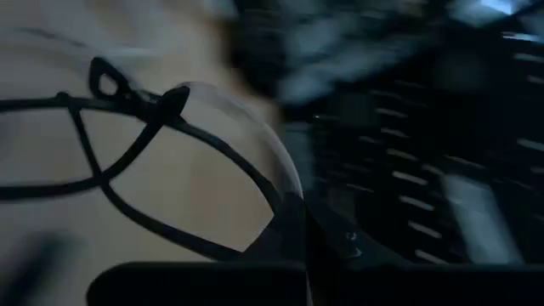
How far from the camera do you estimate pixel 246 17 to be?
47.0 centimetres

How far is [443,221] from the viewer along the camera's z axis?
0.312 metres

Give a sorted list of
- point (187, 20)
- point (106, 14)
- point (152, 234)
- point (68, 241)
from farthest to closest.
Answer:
1. point (187, 20)
2. point (106, 14)
3. point (152, 234)
4. point (68, 241)

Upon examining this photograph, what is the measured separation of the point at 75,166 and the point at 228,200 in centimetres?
17.4

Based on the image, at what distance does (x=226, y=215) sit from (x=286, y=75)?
0.965ft

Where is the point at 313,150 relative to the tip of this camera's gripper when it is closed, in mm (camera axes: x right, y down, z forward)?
(52, -26, 330)

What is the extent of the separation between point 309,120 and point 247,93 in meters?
0.115

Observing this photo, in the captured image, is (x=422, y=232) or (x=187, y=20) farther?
(x=187, y=20)

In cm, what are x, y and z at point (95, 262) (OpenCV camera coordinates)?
(-14.5, 8.8, 22.3)

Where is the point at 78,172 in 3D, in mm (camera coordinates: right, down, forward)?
(-167, 16, 234)

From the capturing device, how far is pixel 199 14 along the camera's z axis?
43.7cm

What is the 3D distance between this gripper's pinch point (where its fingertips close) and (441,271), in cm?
7.6

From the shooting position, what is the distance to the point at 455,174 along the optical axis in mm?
317

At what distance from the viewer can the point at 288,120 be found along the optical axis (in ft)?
1.598

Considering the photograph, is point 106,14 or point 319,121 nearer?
point 106,14

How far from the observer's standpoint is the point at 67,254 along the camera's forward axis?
211mm

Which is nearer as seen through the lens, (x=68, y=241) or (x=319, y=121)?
(x=68, y=241)

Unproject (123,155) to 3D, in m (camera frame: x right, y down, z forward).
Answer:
(-0.147, 0.001, 0.270)

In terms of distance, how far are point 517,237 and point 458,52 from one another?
225 mm

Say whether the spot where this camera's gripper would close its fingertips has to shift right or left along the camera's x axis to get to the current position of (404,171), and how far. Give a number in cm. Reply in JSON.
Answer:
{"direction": "right", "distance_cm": 15.6}

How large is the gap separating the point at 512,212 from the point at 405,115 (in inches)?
6.28

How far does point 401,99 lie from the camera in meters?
0.378

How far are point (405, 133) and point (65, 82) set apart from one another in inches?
15.05

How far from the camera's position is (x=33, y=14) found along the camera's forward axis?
246 mm

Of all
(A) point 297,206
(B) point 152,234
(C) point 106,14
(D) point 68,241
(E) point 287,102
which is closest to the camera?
(A) point 297,206

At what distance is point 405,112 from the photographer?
37.0 cm

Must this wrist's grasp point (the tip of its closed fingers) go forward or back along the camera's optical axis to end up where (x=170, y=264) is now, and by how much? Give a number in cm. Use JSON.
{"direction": "back", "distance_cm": 7.4}
